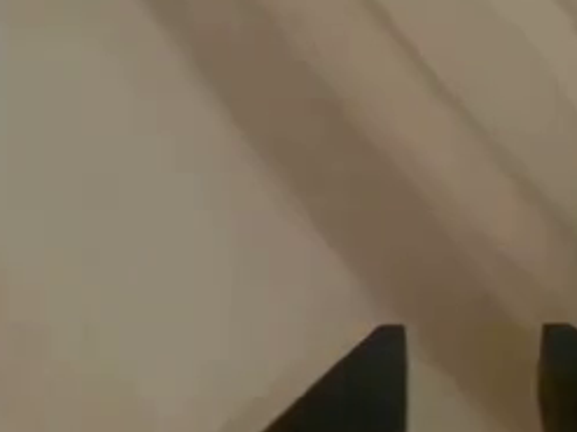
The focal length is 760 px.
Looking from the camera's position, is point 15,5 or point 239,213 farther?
point 15,5

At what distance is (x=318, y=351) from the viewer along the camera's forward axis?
0.655 ft

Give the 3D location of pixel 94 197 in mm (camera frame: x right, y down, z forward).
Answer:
(-52, -5, 222)

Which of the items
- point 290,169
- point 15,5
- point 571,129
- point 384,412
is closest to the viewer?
point 384,412

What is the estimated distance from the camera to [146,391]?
212 mm

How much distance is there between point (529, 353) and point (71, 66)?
0.15 meters

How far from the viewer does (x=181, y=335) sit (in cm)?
21.1

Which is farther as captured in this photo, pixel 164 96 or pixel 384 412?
pixel 164 96

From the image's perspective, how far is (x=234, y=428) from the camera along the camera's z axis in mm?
204

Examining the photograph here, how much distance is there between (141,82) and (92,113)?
1.7 cm

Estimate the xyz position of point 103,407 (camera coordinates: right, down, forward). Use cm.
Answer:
(-4.9, 5.2, 21.5)

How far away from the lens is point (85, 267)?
0.725ft

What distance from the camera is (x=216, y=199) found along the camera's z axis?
212mm

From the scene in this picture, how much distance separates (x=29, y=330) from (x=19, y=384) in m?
0.01

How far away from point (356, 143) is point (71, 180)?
0.268 ft

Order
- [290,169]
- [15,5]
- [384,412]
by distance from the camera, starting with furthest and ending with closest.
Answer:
[15,5] → [290,169] → [384,412]

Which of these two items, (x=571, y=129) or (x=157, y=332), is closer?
(x=571, y=129)

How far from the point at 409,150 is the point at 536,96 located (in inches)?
1.40

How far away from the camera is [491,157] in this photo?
0.628ft

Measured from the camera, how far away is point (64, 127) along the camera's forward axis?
227 mm

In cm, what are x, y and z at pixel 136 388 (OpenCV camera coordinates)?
(-4.0, 4.7, 21.3)

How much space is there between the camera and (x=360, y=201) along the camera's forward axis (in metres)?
0.20

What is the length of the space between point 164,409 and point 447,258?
8.6 cm
